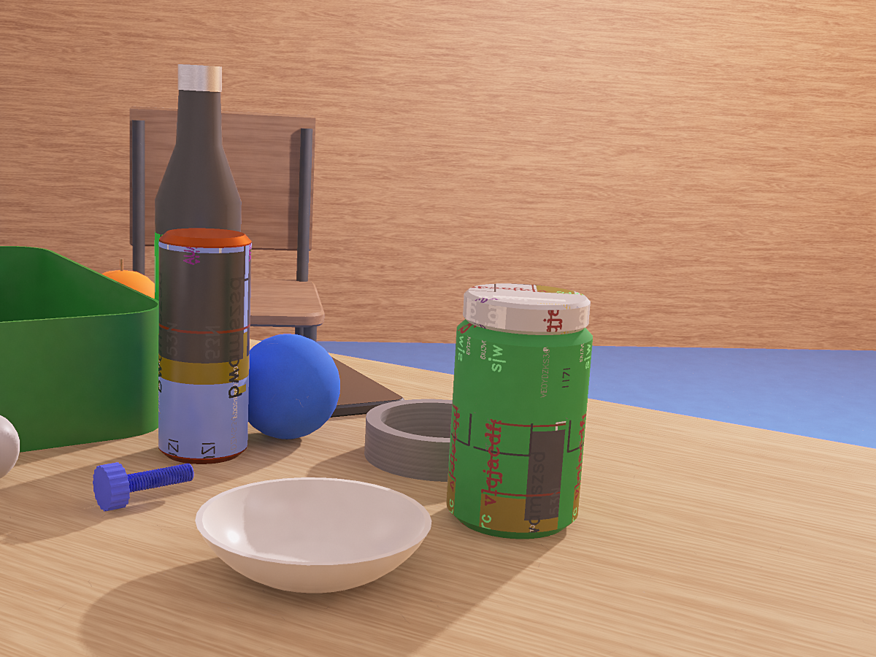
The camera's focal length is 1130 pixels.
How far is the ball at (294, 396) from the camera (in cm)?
70.6
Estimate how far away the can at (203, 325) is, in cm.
65.9
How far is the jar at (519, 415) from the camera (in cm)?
58.7
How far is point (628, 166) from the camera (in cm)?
420.1
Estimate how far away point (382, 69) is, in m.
3.980
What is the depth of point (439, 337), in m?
4.222
